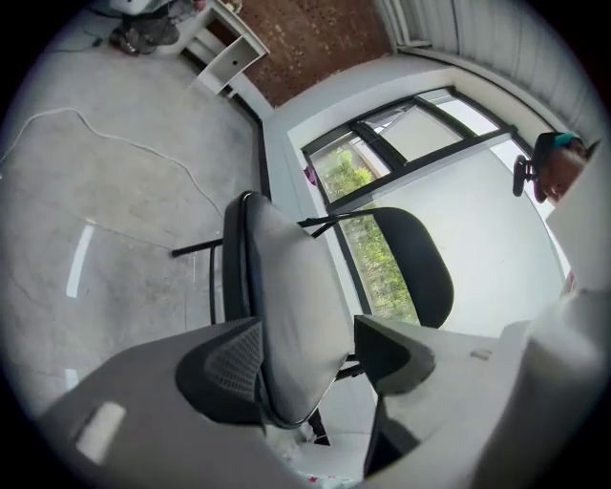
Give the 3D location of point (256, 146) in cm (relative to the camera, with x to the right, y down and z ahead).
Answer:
(-56.3, -111.9, 136.5)

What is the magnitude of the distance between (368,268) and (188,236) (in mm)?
1017

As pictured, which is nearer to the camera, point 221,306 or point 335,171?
point 221,306

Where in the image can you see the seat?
(287, 316)

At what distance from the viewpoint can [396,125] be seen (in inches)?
43.40

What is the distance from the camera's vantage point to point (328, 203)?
1.05 metres

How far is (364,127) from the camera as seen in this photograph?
1119mm

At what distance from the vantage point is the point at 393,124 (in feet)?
3.71

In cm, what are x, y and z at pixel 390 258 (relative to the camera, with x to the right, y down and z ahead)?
(56.0, 7.4, 88.7)

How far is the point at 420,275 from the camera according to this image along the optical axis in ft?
1.28

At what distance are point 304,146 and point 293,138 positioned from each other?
154 mm

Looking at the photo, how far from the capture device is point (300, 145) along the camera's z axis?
4.481 ft

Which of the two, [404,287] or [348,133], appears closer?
[404,287]

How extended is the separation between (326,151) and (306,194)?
0.96m

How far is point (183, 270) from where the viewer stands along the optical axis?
1.334ft

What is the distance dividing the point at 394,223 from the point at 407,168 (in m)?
0.70

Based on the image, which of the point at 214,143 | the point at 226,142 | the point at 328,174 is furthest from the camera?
the point at 328,174

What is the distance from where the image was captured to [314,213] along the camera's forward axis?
0.79 m
